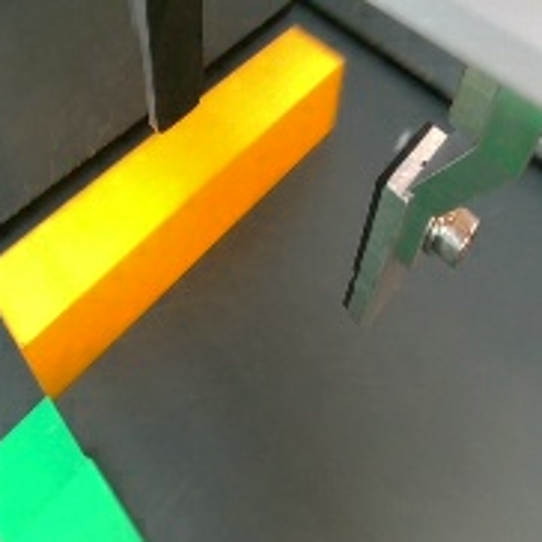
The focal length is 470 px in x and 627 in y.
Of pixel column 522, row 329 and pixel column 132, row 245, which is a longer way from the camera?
Pixel column 522, row 329.
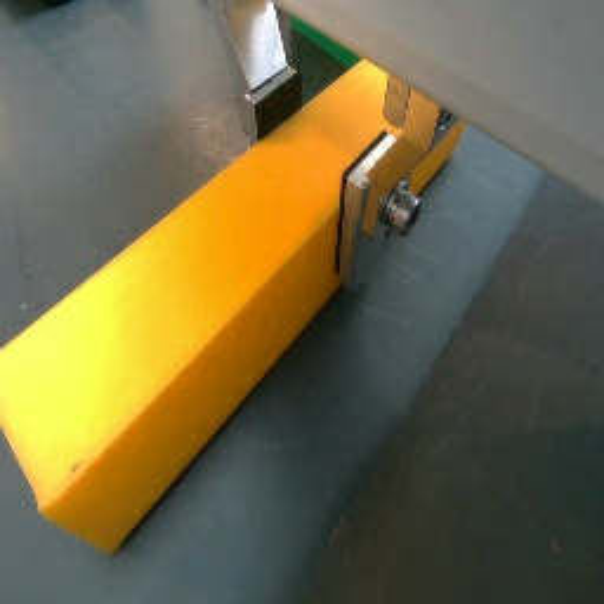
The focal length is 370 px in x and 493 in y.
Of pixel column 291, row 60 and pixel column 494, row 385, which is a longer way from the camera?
Pixel column 291, row 60.
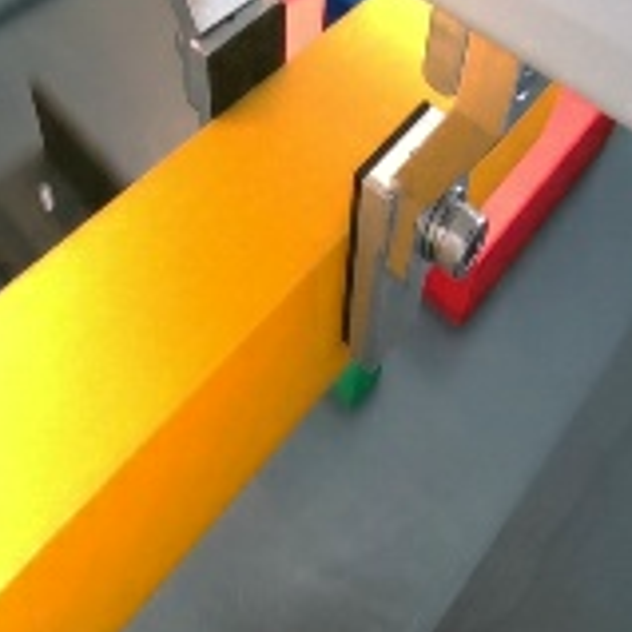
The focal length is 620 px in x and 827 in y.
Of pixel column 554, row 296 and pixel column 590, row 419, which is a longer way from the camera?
Pixel column 554, row 296.
